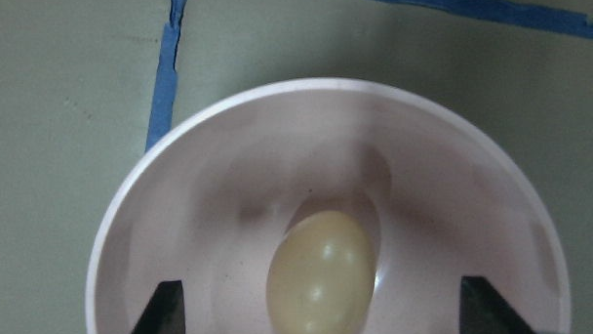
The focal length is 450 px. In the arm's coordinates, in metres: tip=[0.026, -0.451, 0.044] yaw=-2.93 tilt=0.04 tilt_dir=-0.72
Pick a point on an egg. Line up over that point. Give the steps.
Egg: pixel (321, 273)
Going straight down, the gripper lands at: (317, 277)
Offset right in the image ≈ 0.001 m
Offset up in the image ≈ 0.001 m
Image right, in the arm's axes = (cos(yaw), sin(yaw)) = (cos(-2.93), sin(-2.93)) = (-0.978, -0.210)
Image up, in the arm's axes = (-sin(yaw), cos(yaw)) = (0.210, -0.978)
Move = offset right · image right + offset up · image up = 0.001 · (-0.978, -0.210) + 0.001 · (0.210, -0.978) = (-0.001, -0.001) m
Goal = tip + move = (0.026, -0.451) + (-0.001, -0.001) = (0.025, -0.452) m
Distance to move = √((-0.001)² + (-0.001)²) = 0.001 m
Lined up already (within 0.02 m)? 0.001 < 0.02, so yes
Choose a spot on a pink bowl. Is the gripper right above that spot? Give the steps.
Pink bowl: pixel (201, 214)
Going straight down, the gripper lands at: (317, 277)
Offset right in the image ≈ -0.048 m
Offset up in the image ≈ 0.020 m
Image right, in the arm's axes = (cos(yaw), sin(yaw)) = (cos(-2.93), sin(-2.93)) = (-0.978, -0.210)
Image up, in the arm's axes = (-sin(yaw), cos(yaw)) = (0.210, -0.978)
Move = offset right · image right + offset up · image up = -0.048 · (-0.978, -0.210) + 0.020 · (0.210, -0.978) = (0.051, -0.009) m
Goal = tip + move = (0.026, -0.451) + (0.051, -0.009) = (0.077, -0.460) m
Distance to move = √(0.051² + (-0.009)²) = 0.052 m
Lined up (within 0.02 m)? 0.052 ≥ 0.02, so no
